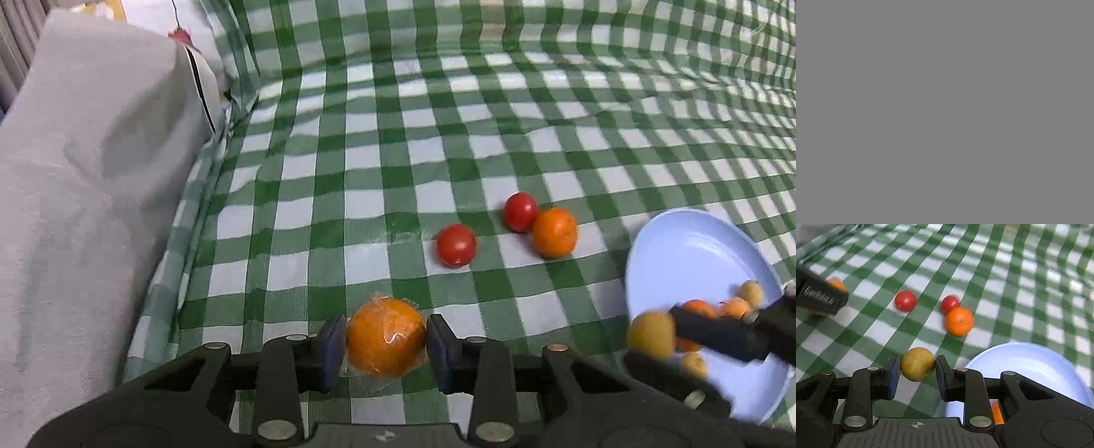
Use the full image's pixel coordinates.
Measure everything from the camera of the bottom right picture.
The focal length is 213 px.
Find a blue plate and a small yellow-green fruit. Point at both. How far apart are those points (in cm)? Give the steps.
Blue plate: at (1034, 358), depth ~ 24.4 cm
Small yellow-green fruit: at (917, 364), depth ~ 13.5 cm
Difference in the image plane ~ 15.5 cm
Depth difference = 24.4 - 13.5 = 10.9 cm
Total distance = sqrt(difference in the image plane**2 + depth difference**2) = sqrt(15.5**2 + 10.9**2) = 18.9 cm
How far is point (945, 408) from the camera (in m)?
0.207
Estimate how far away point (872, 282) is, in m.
0.338
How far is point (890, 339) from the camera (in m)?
0.272
